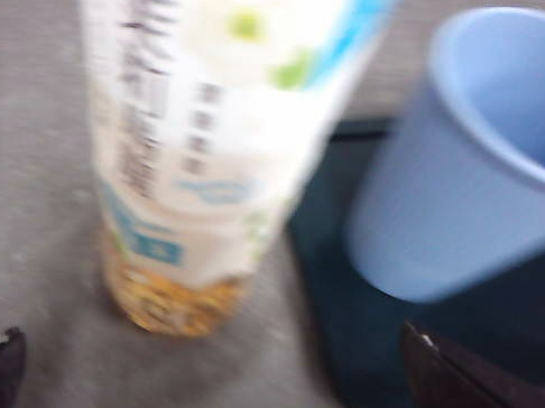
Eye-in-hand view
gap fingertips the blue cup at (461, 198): 10 cm.
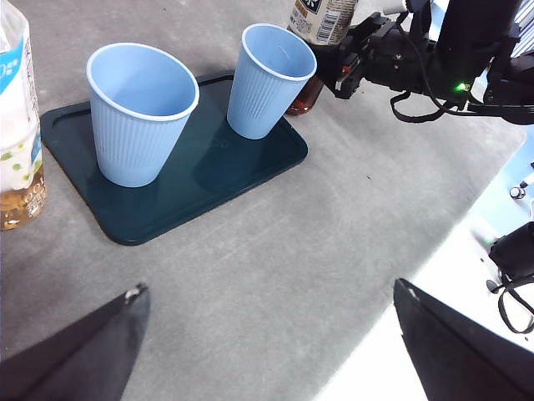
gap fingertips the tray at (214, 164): 31 cm.
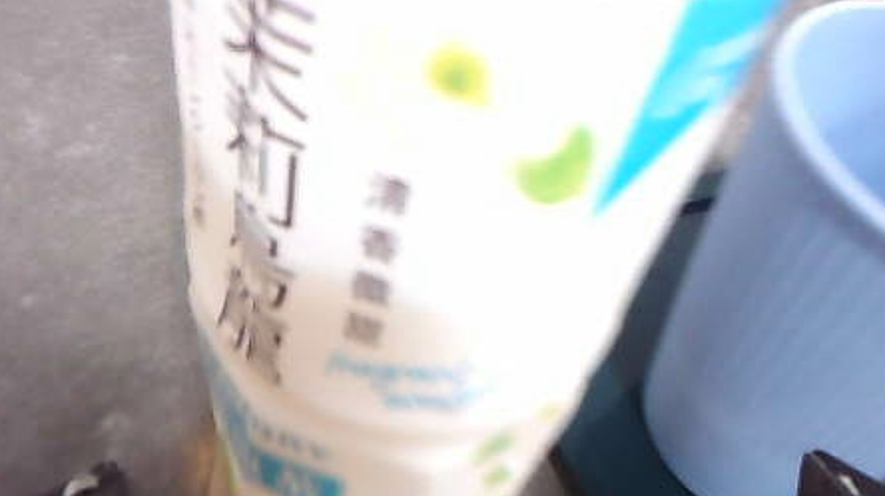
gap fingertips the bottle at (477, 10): 7 cm.
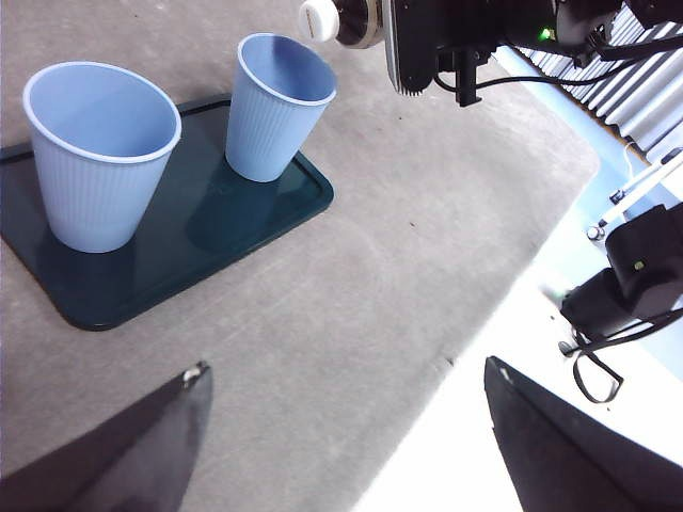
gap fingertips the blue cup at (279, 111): 30 cm.
